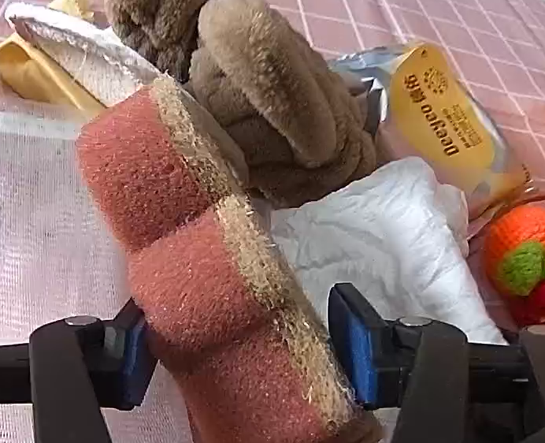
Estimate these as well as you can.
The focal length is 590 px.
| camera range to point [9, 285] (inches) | 7 |
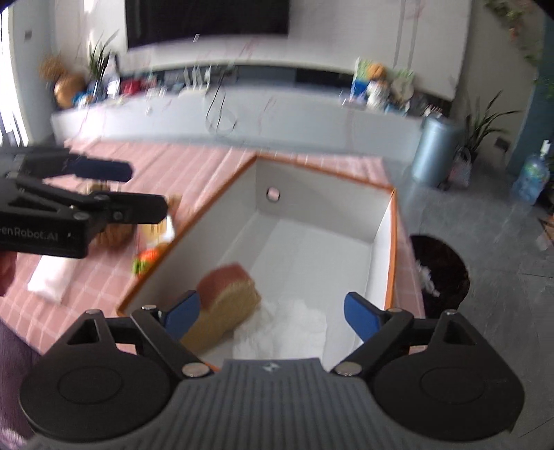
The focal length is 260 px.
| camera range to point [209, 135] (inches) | 64 |
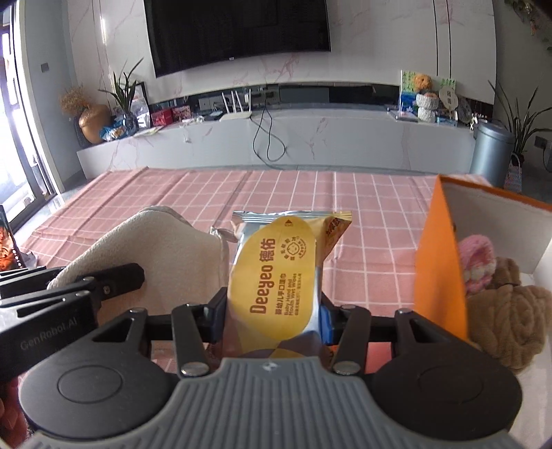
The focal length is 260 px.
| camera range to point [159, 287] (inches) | 7 |
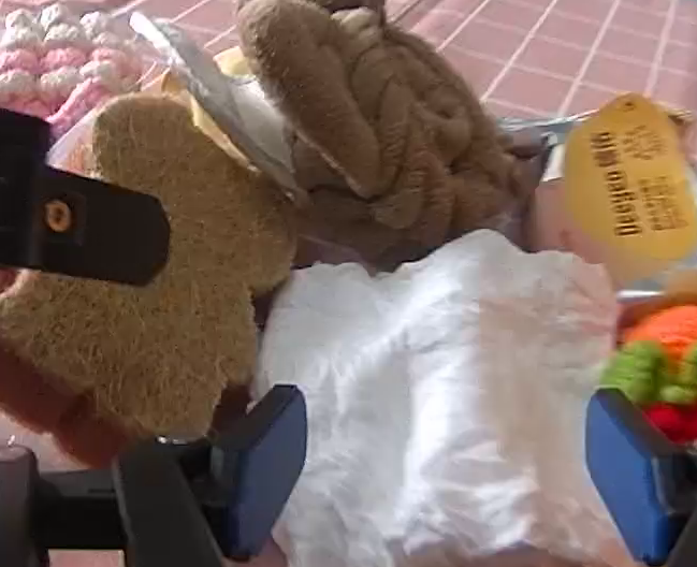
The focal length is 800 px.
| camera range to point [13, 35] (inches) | 13 |
